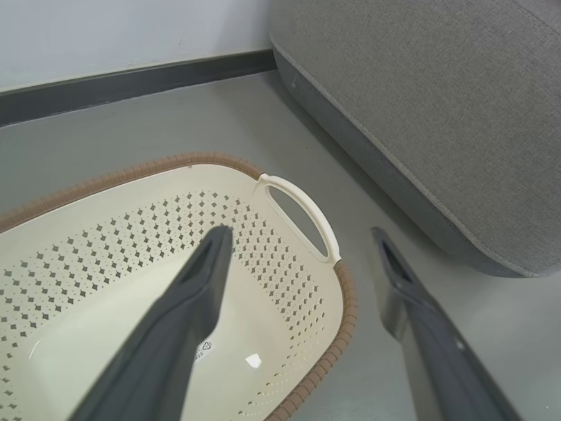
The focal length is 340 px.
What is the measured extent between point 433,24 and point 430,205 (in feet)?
0.702

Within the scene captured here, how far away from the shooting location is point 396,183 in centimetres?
47.5

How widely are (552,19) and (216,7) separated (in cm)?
45.8

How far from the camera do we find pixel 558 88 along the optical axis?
0.988 ft

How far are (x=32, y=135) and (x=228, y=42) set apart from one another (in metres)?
0.348

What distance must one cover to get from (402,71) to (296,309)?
307 millimetres

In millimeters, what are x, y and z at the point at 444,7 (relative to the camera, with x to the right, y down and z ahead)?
(173, -215, 351)

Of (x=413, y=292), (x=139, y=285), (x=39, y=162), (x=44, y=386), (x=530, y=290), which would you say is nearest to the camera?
(x=413, y=292)

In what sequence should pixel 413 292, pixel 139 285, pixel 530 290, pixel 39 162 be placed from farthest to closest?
pixel 530 290 > pixel 39 162 > pixel 139 285 > pixel 413 292

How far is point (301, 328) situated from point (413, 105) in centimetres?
29.6

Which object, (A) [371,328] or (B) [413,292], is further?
(A) [371,328]

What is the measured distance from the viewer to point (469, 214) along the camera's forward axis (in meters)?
0.400

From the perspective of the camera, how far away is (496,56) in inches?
12.92

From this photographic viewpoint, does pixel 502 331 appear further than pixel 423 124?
Yes

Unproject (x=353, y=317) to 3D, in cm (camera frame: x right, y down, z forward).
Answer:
(6.1, 8.8, 27.0)

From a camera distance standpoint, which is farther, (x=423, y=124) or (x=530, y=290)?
(x=530, y=290)

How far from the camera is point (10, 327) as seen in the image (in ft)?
1.002

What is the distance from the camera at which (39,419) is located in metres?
0.291

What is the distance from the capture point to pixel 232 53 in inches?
25.10

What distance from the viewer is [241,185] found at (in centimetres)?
35.5

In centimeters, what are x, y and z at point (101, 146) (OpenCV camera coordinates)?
(-25.8, -9.3, 50.0)

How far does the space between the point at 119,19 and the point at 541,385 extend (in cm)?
79.8

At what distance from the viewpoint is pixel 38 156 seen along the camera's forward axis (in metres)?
0.465
